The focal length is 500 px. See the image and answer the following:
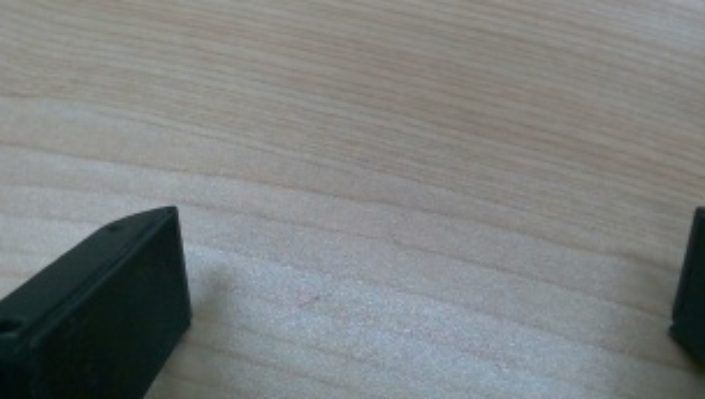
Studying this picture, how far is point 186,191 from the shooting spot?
0.111 metres

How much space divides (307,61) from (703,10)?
0.104m

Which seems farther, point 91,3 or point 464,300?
point 91,3

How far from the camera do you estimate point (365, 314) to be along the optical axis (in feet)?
0.318

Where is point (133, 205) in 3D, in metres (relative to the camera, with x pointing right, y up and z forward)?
(-0.046, -0.001, 0.110)

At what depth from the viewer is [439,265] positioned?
10.0cm

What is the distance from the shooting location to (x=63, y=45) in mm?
131

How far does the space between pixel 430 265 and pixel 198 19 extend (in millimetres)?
87

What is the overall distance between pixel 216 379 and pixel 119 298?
32 millimetres

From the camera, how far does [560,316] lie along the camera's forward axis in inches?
3.72

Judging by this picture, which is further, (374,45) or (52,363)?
(374,45)

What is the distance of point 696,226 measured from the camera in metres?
0.077

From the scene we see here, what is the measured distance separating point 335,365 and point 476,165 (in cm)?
5.1

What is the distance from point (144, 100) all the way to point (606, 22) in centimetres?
11.6

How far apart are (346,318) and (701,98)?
0.097 meters

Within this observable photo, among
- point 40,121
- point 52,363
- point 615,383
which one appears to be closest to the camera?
point 52,363

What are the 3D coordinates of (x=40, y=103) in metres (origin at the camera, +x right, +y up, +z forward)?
(-0.074, 0.023, 0.123)

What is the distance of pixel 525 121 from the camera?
4.45 inches

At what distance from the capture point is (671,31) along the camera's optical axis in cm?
12.2

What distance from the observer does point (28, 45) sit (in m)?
0.131

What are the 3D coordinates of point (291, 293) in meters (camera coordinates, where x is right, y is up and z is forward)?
(-0.012, -0.018, 0.100)

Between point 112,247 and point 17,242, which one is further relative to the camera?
point 17,242

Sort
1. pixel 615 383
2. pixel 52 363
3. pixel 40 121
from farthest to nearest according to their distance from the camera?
pixel 40 121 > pixel 615 383 > pixel 52 363
